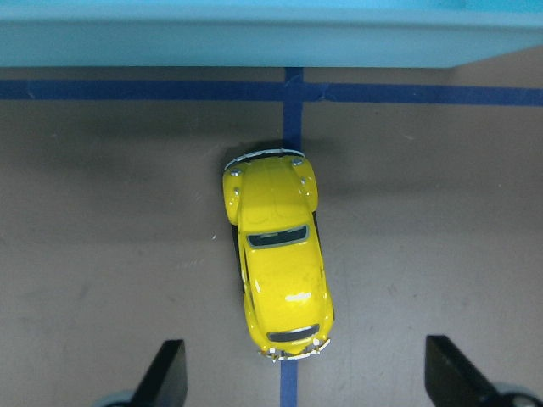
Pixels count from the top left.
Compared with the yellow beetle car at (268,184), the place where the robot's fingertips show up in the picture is lower.
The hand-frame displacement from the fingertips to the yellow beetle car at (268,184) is 1.5 centimeters to the left, 6.5 centimeters up and 4.2 centimeters forward.
